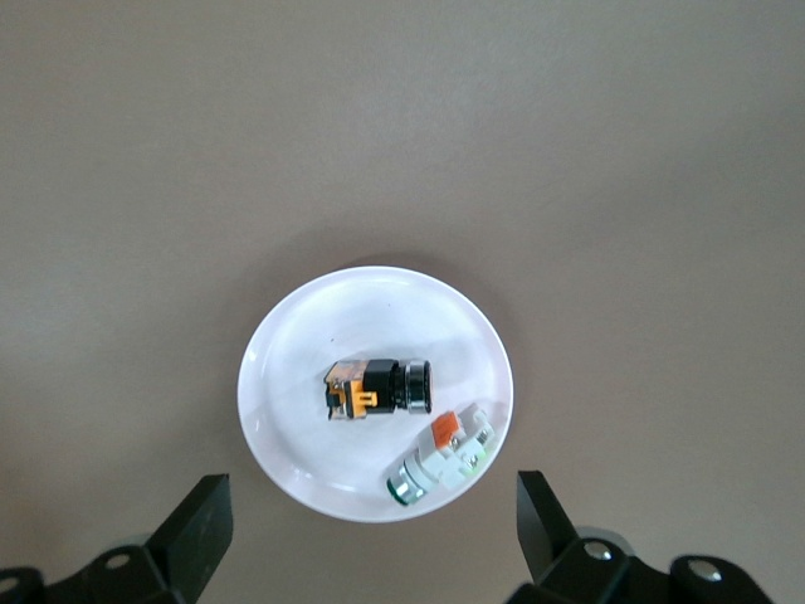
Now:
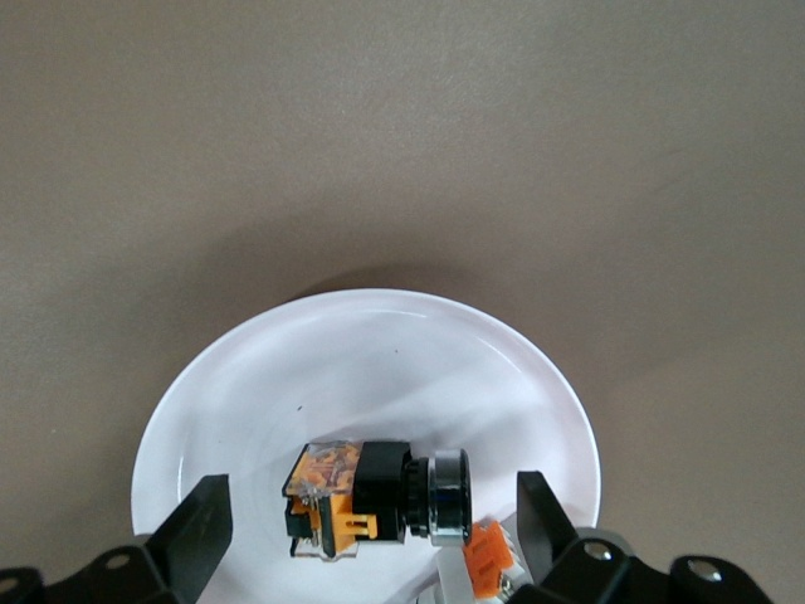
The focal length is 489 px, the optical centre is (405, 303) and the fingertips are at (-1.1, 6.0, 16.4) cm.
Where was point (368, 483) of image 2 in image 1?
[372, 375]
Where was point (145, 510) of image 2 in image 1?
[246, 398]
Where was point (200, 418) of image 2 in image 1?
[276, 346]
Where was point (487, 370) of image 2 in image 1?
[444, 317]
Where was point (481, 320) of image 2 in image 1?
[438, 285]
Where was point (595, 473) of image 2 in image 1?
[509, 379]
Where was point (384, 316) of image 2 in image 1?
[382, 283]
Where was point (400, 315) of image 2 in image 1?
[392, 283]
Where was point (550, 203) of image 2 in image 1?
[478, 215]
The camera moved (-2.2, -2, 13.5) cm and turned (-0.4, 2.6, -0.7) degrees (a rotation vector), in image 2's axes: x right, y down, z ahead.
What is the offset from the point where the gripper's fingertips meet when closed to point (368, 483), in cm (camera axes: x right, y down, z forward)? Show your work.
In image 1: (372, 375)
Lens distortion: small
With the camera's turn undone = (372, 375) rotated by (0.4, -2.6, 0.7) degrees = (349, 371)
Parallax in y = 371 − 483 = -112 px
Pixels from centre = 371 − 303 = 68 px
Depth = (focal length × move down − pixels from centre × move ahead) ÷ parallax = (489 × (-2) − 68 × 13.5) ÷ (-112) = (-978 − 918) ÷ (-112) = -1896 ÷ (-112) = 16.9 cm
Right of the camera = (x − centre x) × depth ÷ focal length = (368 − 405) × 16.9 ÷ 489 = -1.3 cm
Down from the camera = (y − centre y) × depth ÷ focal length = (483 − 303) × 16.9 ÷ 489 = 6.2 cm
From the fingertips = (right, down, depth) − fingertips = (-1.3, 6.2, 16.9) − (-1.1, 6.0, 16.4) = (-0.2, 0.2, 0.5) cm
Between the fingers? maybe
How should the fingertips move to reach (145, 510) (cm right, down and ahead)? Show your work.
In image 1: (246, 398)
Lens distortion: small
With the camera's turn undone = (246, 398) rotated by (0.4, -2.6, 0.7) degrees = (220, 394)
Parallax in y = 394 − 510 = -116 px
Pixels from centre = 394 − 303 = 91 px
Depth = (focal length × move down − pixels from centre × move ahead) ÷ parallax = (489 × (-2) − 91 × 13.5) ÷ (-116) = (-978 − 1228.5) ÷ (-116) = -2206.5 ÷ (-116) = 19.0 cm
Right of the camera ≈ -10.2 cm
Down from the camera ≈ 8.2 cm
From the fingertips = (right, down, depth) − fingertips = (-10.2, 8.2, 19.0) − (-1.1, 6.0, 16.4) = (-9.1, 2.2, 2.6) cm
Between the fingers? no
